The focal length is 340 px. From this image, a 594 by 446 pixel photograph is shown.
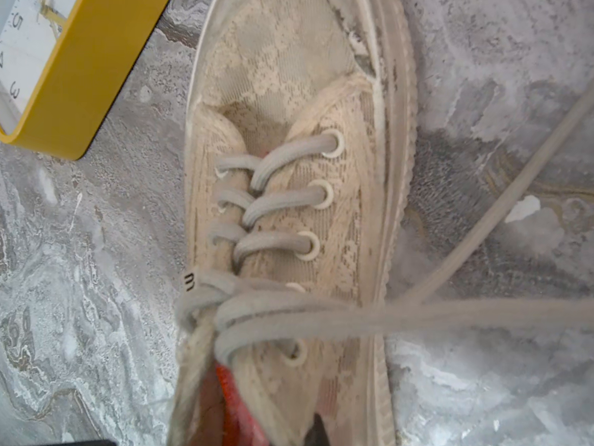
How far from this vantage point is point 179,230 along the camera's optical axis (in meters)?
0.204

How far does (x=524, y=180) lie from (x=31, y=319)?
333 mm

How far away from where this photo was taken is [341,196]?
0.121m

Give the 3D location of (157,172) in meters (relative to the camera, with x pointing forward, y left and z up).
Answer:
(0.214, 0.086, 0.028)

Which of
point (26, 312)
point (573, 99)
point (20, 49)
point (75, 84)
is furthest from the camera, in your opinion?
point (26, 312)

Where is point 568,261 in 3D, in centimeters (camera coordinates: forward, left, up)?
(12.3, -9.9, -1.3)

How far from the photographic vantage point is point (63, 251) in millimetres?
250

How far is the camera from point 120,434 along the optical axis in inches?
8.51

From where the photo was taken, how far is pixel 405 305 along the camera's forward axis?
14.6 centimetres

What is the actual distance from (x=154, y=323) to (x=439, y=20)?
211 millimetres

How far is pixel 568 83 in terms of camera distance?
12.7 centimetres

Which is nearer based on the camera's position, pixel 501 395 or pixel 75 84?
pixel 501 395

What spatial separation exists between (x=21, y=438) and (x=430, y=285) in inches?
12.87

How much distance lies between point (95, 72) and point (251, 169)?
0.494 ft

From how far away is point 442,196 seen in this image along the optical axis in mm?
143

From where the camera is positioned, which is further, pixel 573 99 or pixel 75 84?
pixel 75 84

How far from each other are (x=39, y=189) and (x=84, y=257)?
73 mm

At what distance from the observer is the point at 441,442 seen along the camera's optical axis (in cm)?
13.6

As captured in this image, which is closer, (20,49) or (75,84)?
(75,84)

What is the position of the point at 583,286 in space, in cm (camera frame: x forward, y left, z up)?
(12.0, -10.3, -2.1)

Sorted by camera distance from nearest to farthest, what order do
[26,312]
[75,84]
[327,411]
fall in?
[327,411]
[75,84]
[26,312]

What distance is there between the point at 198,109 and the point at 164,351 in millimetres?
134

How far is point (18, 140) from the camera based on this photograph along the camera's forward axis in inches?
8.33
